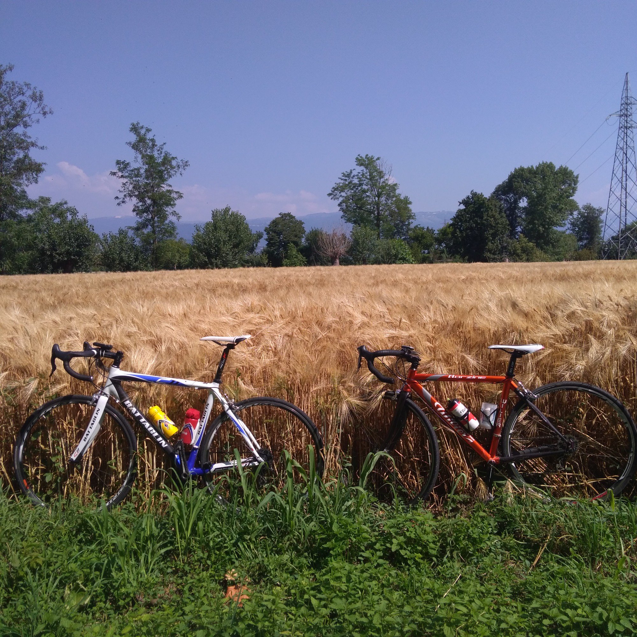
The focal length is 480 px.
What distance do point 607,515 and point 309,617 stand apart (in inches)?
77.6

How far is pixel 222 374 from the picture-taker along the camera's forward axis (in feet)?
11.9

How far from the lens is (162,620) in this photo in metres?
2.10

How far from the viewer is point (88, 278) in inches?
856

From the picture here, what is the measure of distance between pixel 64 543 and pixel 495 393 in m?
2.96

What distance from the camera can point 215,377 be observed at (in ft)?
11.0

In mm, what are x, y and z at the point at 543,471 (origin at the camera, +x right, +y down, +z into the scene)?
(1614, 1096, 3441)

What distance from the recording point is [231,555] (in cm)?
268

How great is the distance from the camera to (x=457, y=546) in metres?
2.70

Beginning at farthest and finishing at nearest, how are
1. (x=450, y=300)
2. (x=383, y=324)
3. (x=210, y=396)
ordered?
(x=450, y=300)
(x=383, y=324)
(x=210, y=396)

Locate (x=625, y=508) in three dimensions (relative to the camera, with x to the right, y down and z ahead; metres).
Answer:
(1.89, 1.17, 2.96)

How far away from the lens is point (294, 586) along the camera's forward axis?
2406mm

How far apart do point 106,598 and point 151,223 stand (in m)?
66.2

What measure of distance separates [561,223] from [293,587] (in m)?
85.6

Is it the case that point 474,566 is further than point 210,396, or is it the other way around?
point 210,396

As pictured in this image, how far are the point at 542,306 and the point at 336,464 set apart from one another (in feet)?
8.28

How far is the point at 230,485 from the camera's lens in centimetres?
311

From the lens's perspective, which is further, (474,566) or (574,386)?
(574,386)

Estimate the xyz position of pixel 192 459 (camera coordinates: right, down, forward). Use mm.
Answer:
(-843, 945, 3213)

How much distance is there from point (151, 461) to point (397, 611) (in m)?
2.09

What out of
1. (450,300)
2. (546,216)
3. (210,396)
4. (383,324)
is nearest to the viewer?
(210,396)

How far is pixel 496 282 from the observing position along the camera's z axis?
11.3 metres

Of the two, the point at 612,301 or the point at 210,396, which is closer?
the point at 210,396
